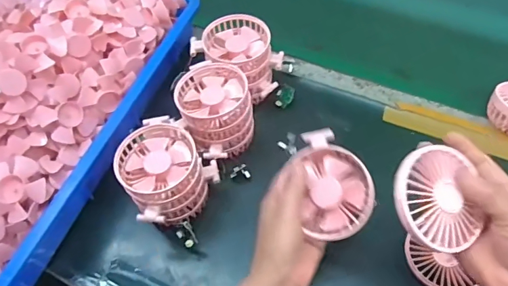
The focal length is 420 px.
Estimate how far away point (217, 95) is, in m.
0.513
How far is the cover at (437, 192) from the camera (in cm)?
34.9
